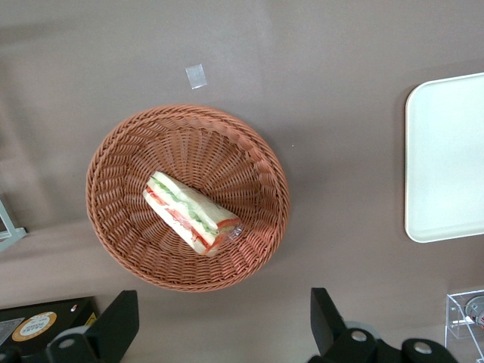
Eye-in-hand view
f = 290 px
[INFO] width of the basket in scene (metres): 0.294
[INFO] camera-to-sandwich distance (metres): 0.387
